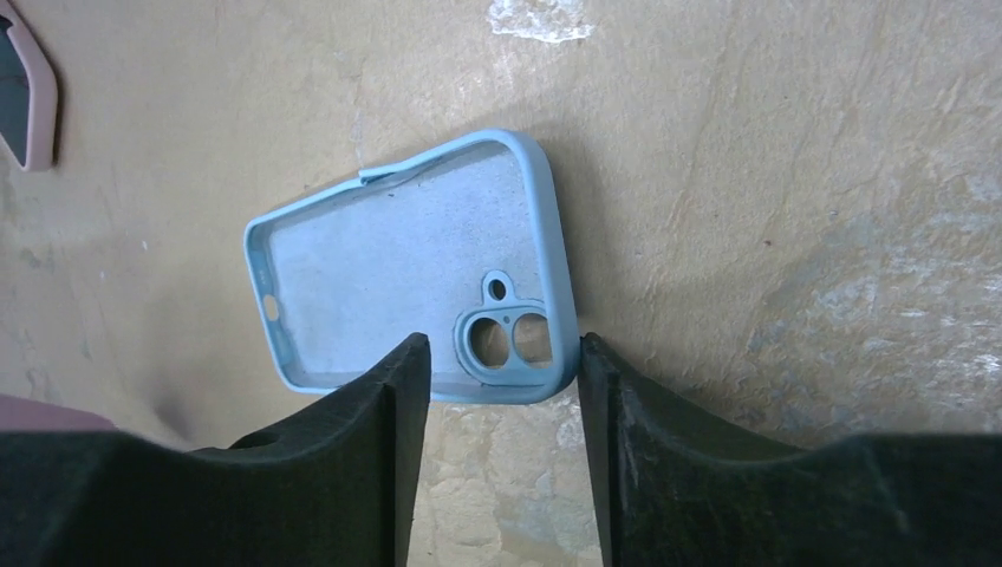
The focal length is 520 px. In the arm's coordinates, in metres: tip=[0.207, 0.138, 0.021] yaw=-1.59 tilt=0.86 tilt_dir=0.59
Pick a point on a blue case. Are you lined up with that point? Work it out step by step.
Blue case: at (378, 272)
Going straight down, the gripper lands at: (529, 332)
Gap right in the picture: about -0.062 m
Gap up in the picture: about 0.013 m
Picture right, in the arm's axes = (cos(yaw), sin(yaw)) = (cos(-1.59), sin(-1.59)) = (-0.019, -1.000)
Picture up, in the arm's axes = (-sin(yaw), cos(yaw)) = (1.000, -0.019)
Move = gap right * picture right + gap up * picture up = -0.062 * (-0.019, -1.000) + 0.013 * (1.000, -0.019) = (0.014, 0.062) m
New position = tip + move = (0.207, 0.138) + (0.014, 0.062) = (0.221, 0.200) m
Distance to move = sqrt(0.014^2 + 0.062^2) = 0.064 m
Lined up (within 0.02 m)? 0.064 >= 0.02, so no
